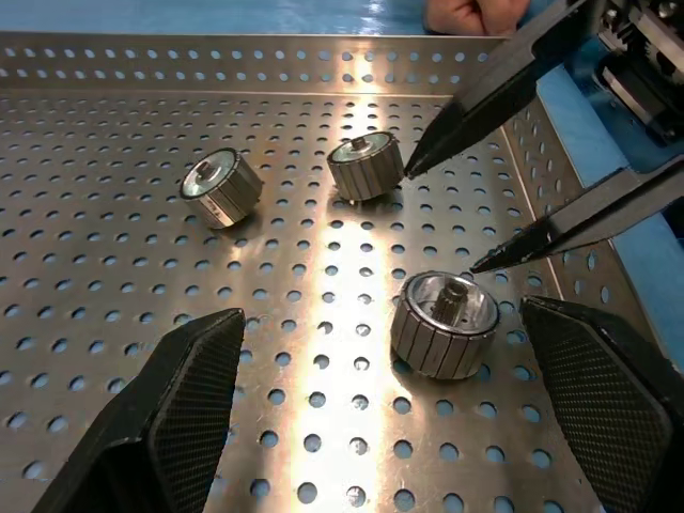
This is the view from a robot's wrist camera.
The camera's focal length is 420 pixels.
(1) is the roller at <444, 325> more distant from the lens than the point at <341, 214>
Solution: No.
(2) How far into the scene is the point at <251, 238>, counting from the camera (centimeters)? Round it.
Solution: 20 cm.
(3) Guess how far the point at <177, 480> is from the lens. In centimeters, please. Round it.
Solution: 7 cm.
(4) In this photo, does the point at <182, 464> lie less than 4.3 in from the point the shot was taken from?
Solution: Yes.
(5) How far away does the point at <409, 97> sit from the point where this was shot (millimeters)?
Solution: 284 mm.
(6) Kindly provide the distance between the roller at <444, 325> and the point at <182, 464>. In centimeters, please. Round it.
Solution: 9 cm.
